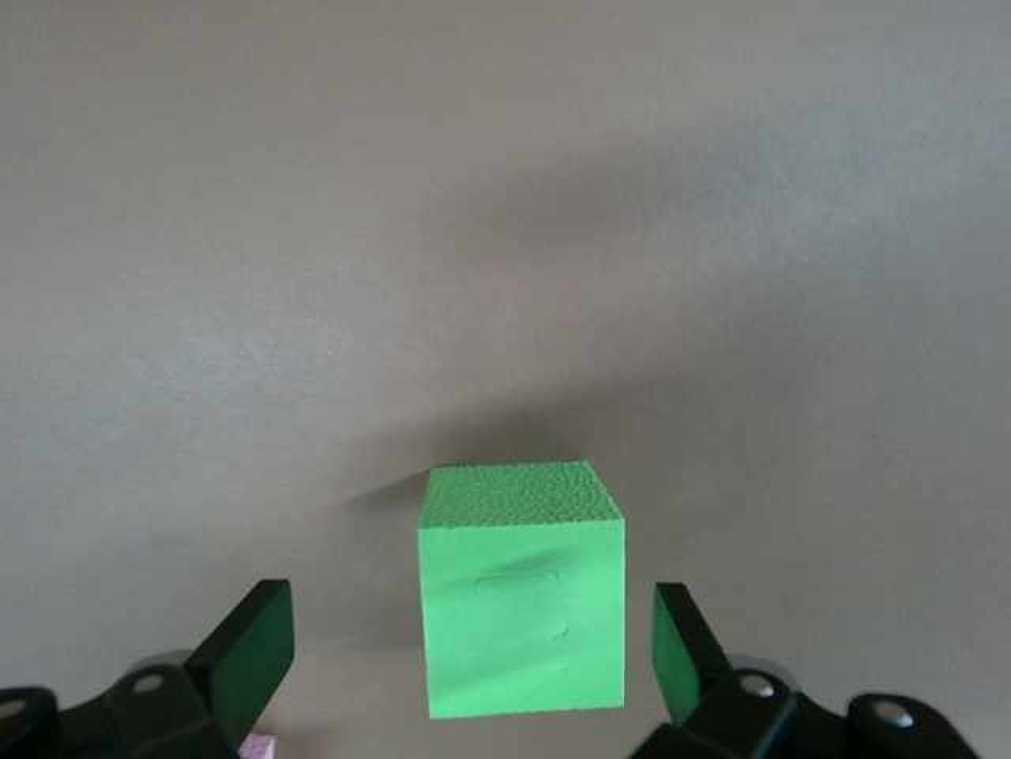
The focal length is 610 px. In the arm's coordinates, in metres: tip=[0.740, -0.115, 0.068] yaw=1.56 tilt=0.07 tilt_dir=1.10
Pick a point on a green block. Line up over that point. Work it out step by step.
Green block: at (522, 607)
Where the gripper would land: (472, 593)
Gap right in the image ≈ 0.015 m
Gap up in the image ≈ -0.005 m
Image right, in the arm's axes = (cos(yaw), sin(yaw)) = (cos(1.56), sin(1.56)) = (0.011, 1.000)
Image up, in the arm's axes = (-sin(yaw), cos(yaw)) = (-1.000, 0.011)
Move = gap right × image right + gap up × image up = 0.015 × (0.011, 1.000) + (-0.005) × (-1.000, 0.011) = (0.005, 0.015) m
New position = tip + move = (0.740, -0.115) + (0.005, 0.015) = (0.745, -0.100) m
Length of the move = √(0.005² + 0.015²) = 0.016 m
Already lined up (within 0.02 m)? 0.016 < 0.02, so yes
